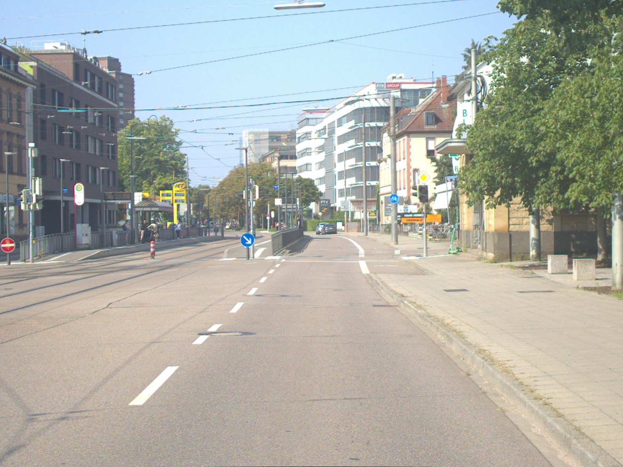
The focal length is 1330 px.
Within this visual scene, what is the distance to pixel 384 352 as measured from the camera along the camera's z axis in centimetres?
1579

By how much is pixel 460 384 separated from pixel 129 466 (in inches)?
201

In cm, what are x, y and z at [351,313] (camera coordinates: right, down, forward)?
(69, 136, 2286)

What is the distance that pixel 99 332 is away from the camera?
61.4 ft

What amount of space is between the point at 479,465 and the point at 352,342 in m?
8.68

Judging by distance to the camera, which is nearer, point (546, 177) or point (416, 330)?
point (416, 330)

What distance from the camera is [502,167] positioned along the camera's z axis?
3848 cm

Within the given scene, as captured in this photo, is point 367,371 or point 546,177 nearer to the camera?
point 367,371

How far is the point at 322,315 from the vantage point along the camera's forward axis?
22087 mm

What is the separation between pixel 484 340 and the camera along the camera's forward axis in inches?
631

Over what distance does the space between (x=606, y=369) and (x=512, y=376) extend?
0.98m

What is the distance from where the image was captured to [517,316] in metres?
19.9

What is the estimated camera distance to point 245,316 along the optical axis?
70.3 ft

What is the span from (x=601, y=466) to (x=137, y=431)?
342 centimetres

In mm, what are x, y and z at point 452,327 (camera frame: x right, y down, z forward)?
(1924, 1268, 18212)

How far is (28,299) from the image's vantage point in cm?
2782

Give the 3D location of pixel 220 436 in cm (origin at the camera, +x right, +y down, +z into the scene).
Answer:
(-64, 142, 939)

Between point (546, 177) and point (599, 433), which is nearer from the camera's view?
point (599, 433)

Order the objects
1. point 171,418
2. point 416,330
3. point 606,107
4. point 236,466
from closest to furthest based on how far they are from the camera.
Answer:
point 236,466
point 171,418
point 416,330
point 606,107

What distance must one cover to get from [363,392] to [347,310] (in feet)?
36.9

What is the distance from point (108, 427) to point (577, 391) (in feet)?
12.8

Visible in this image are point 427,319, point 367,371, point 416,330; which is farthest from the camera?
point 427,319

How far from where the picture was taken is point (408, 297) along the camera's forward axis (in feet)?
88.2
